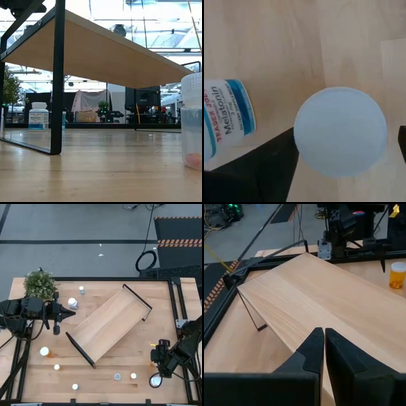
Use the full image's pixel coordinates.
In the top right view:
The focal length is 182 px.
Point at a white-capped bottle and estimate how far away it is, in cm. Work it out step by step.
Location: (340, 132)
Opposite edges: (294, 132), (386, 132)
Size in the image = 386 - 294 = 92 px
Actual size ≈ 4.4 cm
Distance = focal length × actual size / size in the image = 182 × 4.4 / 92 = 8.7 cm
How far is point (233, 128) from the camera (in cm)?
12.7
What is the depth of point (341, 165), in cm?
8.9
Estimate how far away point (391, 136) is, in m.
0.150
